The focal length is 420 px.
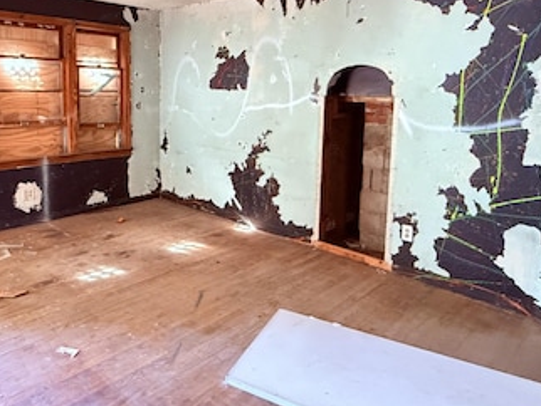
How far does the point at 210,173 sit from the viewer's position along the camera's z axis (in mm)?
4881

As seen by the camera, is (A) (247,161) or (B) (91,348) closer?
(B) (91,348)

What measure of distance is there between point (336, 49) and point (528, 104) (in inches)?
56.8

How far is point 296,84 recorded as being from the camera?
398 centimetres

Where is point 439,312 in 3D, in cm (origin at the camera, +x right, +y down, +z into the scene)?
(105, 68, 313)

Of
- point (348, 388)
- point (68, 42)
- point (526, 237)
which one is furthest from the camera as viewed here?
point (68, 42)

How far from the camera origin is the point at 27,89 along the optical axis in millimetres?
3804

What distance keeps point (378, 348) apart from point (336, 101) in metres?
2.22

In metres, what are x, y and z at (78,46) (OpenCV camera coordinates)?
(-2.10, -1.72, 4.12)

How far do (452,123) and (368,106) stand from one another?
47.8 inches

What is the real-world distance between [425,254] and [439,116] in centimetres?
105

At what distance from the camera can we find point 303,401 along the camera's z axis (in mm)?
2149

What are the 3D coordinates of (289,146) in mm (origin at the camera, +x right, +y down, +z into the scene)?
(157, -576, 4163)

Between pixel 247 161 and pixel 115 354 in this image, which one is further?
pixel 247 161

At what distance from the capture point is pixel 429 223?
3497 millimetres

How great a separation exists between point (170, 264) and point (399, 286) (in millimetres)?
1759

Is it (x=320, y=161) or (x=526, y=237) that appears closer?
(x=526, y=237)

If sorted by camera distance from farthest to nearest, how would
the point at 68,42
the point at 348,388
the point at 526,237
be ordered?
1. the point at 68,42
2. the point at 526,237
3. the point at 348,388

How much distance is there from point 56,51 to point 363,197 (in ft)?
11.7

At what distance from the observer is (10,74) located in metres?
3.64

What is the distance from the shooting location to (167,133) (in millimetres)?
5215

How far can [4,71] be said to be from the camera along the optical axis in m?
3.59

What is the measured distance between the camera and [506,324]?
3076mm
